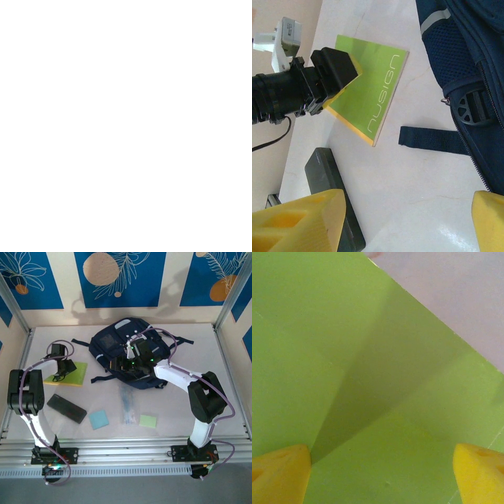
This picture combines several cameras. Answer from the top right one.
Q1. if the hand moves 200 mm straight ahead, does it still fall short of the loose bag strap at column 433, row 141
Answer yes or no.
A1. no

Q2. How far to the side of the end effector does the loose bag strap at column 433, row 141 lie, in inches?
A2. right 1.1 in

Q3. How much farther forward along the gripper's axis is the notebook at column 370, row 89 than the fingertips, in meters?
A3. 0.258 m

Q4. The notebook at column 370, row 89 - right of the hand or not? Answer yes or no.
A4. no

